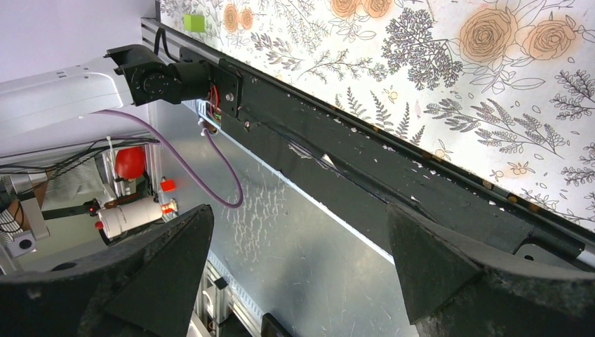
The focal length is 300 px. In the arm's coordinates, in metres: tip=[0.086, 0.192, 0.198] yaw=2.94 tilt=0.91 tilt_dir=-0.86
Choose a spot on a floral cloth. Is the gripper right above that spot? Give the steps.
Floral cloth: pixel (462, 73)
Where the gripper would land: (452, 136)
Error right in the picture ~ -0.001 m
Error up in the picture ~ 0.055 m
Picture right, in the arm's axes = (cos(yaw), sin(yaw)) = (cos(2.94), sin(2.94)) = (-0.980, 0.200)
Picture up, in the arm's axes = (-sin(yaw), cos(yaw)) = (-0.200, -0.980)
Move = error right * picture right + error up * picture up = -0.001 * (-0.980, 0.200) + 0.055 * (-0.200, -0.980) = (-0.010, -0.054) m
New position = tip + move = (0.086, 0.192) + (-0.010, -0.054) = (0.076, 0.138) m
Distance to move = sqrt((-0.010)**2 + (-0.054)**2) = 0.055 m
Lined up (within 0.02 m)? 0.055 >= 0.02, so no
